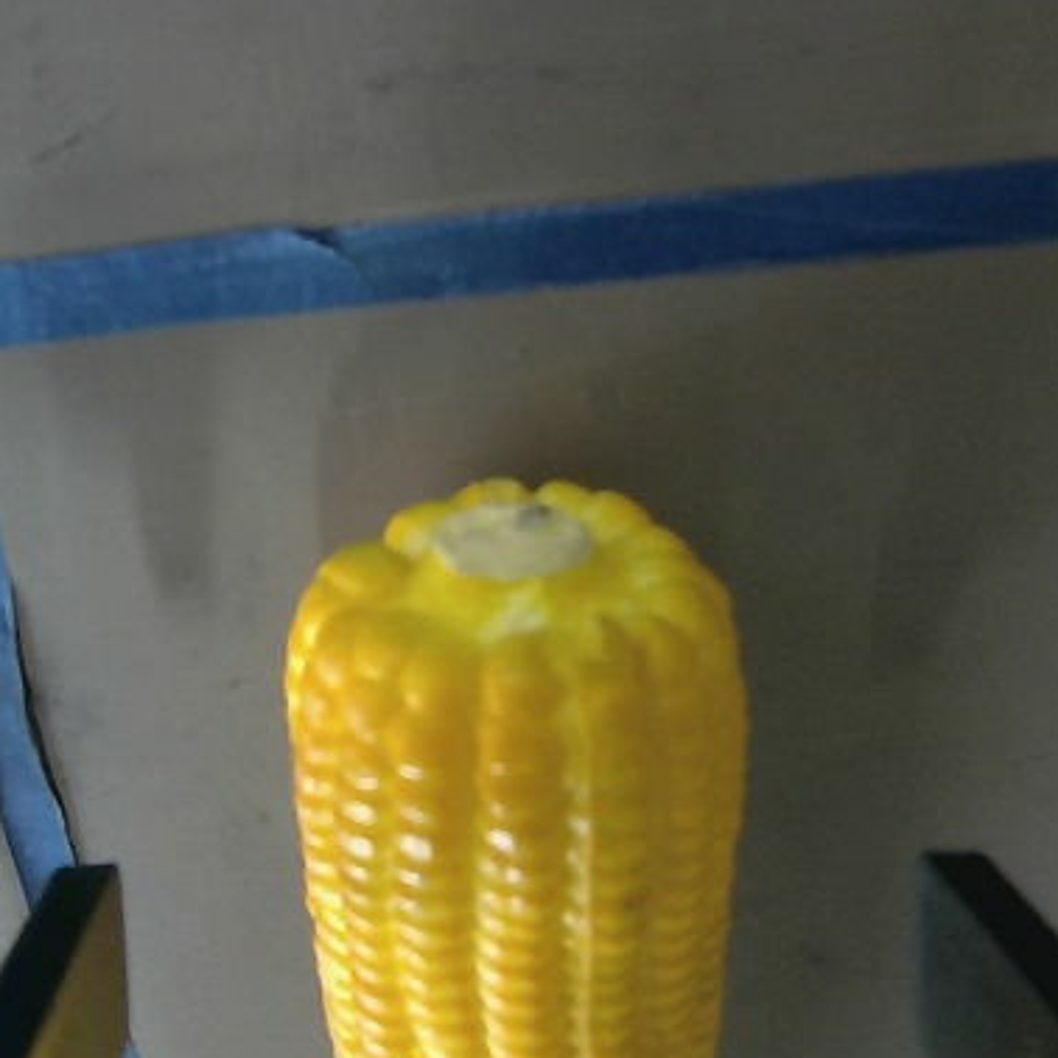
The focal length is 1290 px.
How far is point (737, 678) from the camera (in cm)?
13.6
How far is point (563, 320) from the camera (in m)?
0.152
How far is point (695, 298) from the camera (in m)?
0.151
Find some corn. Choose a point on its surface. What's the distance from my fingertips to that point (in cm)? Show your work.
Where the fingertips would meet: pixel (507, 889), depth ≈ 16.0 cm
Corn: pixel (522, 706), depth ≈ 12.4 cm
Forward = object depth - fingertip depth = 12.4 - 16.0 = -3.6 cm
Right of the fingertips ≈ -0.1 cm
Down from the fingertips ≈ -3.1 cm
Straight-line distance = sqrt(forward^2 + right^2 + down^2) = sqrt((-3.6)^2 + (-0.1)^2 + (-3.1)^2) = 4.8 cm
